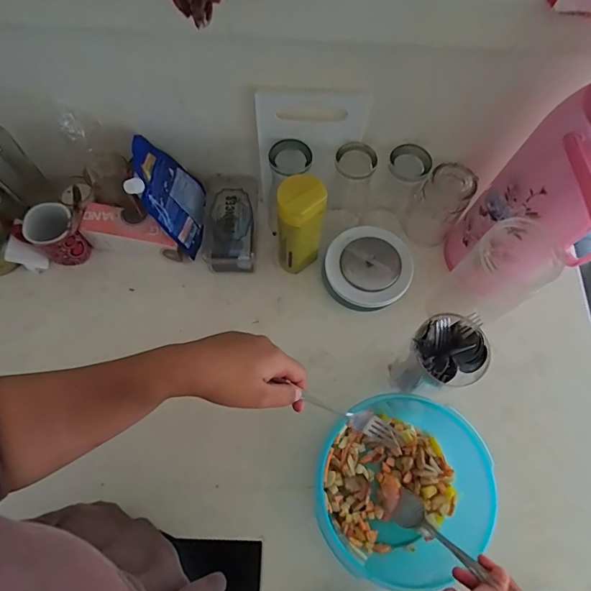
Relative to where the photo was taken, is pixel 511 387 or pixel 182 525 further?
pixel 511 387

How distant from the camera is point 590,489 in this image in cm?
56.4

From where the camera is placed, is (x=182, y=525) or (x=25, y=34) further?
(x=182, y=525)

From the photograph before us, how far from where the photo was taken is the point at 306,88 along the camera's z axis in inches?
19.41

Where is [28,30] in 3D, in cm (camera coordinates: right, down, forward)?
(-26.7, -26.5, 41.7)

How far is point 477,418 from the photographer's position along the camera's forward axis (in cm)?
59.4

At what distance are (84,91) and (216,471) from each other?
50.2 centimetres

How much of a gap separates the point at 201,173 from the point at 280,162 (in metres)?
0.16

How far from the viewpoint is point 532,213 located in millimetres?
485

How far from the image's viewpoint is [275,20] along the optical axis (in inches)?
15.88

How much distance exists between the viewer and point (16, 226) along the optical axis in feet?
2.02

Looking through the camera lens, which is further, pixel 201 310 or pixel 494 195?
pixel 201 310

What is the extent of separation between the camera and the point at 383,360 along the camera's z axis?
0.62 meters

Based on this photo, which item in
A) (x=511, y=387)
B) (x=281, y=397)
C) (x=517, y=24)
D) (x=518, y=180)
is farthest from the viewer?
(x=511, y=387)

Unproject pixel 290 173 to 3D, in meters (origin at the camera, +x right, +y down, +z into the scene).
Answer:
(-0.006, -0.161, 0.552)

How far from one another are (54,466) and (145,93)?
16.52 inches

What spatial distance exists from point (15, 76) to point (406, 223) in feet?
1.78

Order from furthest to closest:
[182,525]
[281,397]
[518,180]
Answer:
1. [182,525]
2. [518,180]
3. [281,397]

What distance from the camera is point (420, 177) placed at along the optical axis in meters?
0.57

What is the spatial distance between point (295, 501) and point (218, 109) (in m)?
0.51

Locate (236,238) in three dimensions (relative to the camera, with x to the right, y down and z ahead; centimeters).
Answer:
(-8.8, -8.4, 61.8)

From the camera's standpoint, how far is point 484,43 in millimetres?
450

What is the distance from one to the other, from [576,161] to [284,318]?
411mm
